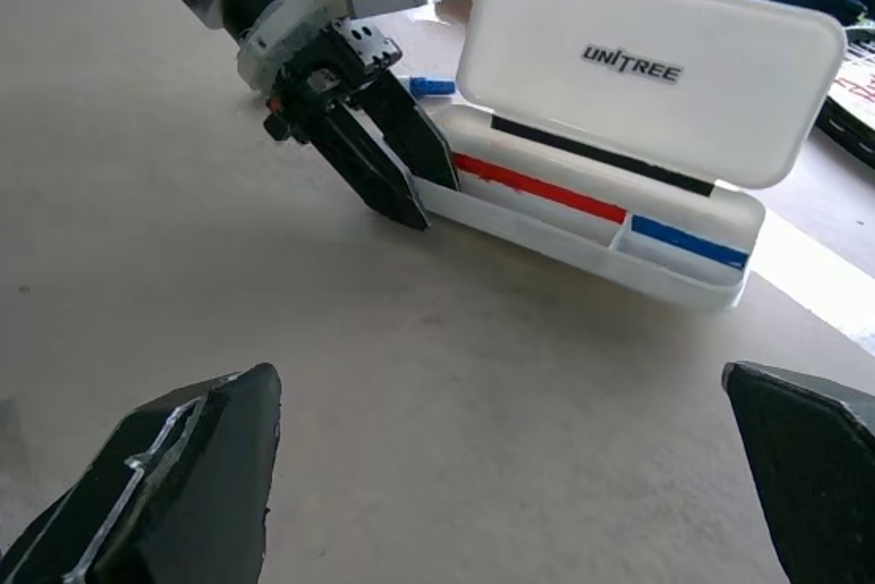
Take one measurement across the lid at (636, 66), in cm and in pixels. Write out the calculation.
Physical size ≈ 16.3 cm
Edge pixels: (468, 27), (816, 109)
Apparent size = √((816 - 468)² + (109 - 27)²) = 358 px
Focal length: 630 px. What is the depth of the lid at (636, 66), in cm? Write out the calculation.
Depth = focal length · physical size / apparent size = 630 · 16.3 / 358 = 28.7 cm
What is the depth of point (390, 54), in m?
0.295
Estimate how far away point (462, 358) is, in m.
0.258
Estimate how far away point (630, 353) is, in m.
0.266
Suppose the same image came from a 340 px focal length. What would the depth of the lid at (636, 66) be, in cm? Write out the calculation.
Depth = focal length · physical size / apparent size = 340 · 16.3 / 358 = 15.5 cm
